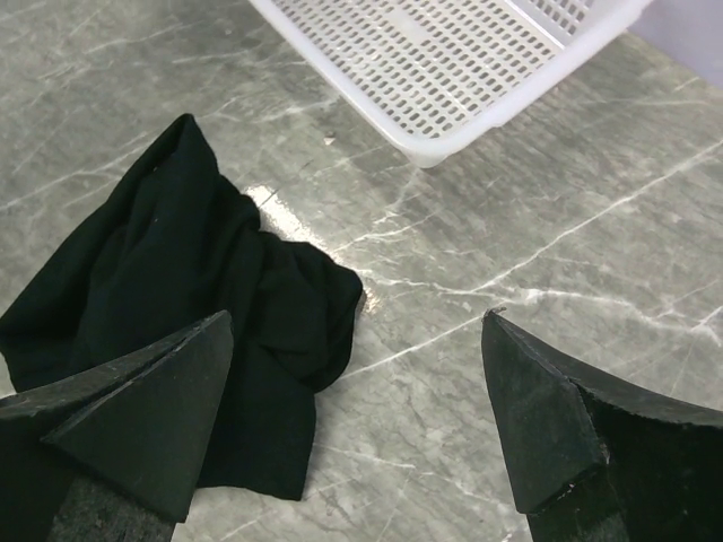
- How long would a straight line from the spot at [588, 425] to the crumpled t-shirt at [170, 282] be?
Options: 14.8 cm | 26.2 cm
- 26.2 cm
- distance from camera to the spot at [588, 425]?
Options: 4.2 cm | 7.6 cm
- 7.6 cm
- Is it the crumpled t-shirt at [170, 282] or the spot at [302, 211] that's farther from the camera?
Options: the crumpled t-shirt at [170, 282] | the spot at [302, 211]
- the spot at [302, 211]
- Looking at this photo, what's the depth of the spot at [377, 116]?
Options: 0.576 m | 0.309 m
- 0.309 m
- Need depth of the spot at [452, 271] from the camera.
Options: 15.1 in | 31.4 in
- 15.1 in
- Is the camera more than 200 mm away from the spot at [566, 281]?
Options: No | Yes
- Yes
